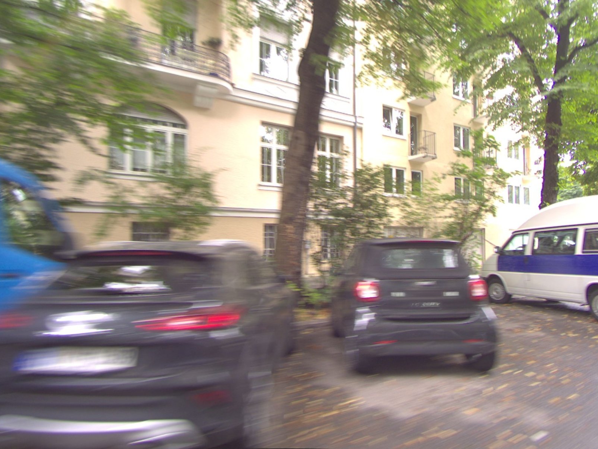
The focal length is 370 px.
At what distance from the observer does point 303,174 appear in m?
7.68

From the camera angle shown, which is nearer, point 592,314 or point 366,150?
point 592,314

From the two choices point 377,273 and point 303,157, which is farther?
point 303,157

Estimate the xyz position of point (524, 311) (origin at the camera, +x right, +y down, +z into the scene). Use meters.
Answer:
(4.87, 1.80, 8.08)

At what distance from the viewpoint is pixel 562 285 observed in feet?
25.5

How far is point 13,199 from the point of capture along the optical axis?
3.26 metres

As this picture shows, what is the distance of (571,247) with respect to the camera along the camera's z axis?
7544 millimetres

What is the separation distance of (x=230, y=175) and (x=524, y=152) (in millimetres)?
21701

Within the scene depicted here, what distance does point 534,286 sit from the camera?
851cm

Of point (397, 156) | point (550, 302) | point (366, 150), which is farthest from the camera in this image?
point (397, 156)

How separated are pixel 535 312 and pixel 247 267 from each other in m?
7.08

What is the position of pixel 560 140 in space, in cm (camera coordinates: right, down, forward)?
(962, -297, 1387)

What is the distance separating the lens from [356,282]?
4.26m

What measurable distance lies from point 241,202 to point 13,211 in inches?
408

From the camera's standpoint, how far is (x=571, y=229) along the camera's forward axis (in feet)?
25.5

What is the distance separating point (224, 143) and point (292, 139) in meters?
6.19

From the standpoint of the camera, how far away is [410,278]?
162 inches

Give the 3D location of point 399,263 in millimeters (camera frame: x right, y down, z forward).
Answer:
(1217, 459, 4497)

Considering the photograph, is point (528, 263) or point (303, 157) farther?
point (528, 263)

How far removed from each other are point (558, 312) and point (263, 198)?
31.6ft

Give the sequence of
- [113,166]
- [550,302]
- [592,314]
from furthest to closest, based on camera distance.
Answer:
1. [113,166]
2. [550,302]
3. [592,314]

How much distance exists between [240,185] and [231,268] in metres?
11.0

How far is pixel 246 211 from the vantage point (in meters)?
13.6
